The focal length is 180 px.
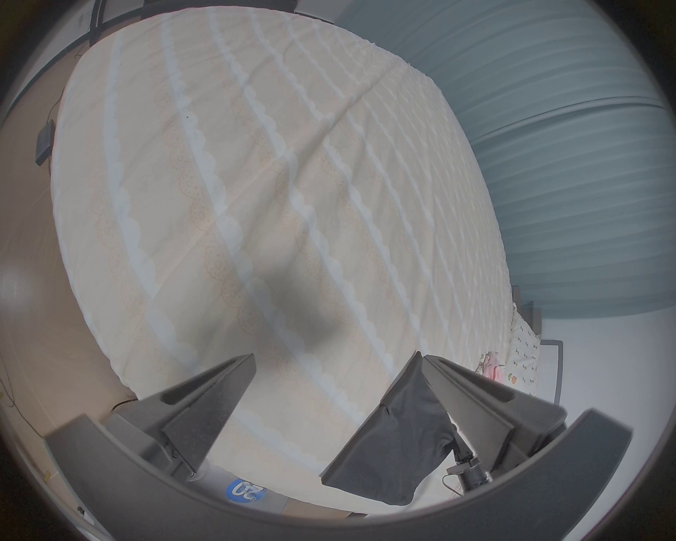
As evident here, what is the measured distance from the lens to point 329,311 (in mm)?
179

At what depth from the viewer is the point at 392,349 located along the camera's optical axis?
9.02 inches

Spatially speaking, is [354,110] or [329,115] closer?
[329,115]

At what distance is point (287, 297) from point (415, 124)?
1.622ft

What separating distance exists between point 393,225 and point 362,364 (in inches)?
7.42

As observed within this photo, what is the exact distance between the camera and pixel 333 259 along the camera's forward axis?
0.616ft

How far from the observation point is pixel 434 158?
1.254ft

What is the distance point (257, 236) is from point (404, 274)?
0.201 meters

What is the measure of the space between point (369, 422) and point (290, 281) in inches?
8.24

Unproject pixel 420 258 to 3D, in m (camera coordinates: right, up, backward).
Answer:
(0.136, 0.019, -0.282)

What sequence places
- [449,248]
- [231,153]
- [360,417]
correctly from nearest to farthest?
[231,153], [360,417], [449,248]

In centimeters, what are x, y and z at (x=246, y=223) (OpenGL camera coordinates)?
(-7.5, 3.9, -13.9)

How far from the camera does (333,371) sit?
0.175m

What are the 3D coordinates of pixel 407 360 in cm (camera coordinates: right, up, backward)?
(10.5, -13.5, -24.6)

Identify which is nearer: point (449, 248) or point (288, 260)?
point (288, 260)

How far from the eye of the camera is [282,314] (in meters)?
0.152

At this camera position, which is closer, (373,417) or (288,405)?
(288,405)

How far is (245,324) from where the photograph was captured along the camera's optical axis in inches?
5.22

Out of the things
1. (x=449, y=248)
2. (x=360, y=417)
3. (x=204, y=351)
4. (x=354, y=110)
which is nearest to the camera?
(x=204, y=351)

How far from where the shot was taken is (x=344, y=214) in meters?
0.201

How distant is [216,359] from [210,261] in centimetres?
7.5

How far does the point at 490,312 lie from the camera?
1.850 ft

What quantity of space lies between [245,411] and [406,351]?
0.219m
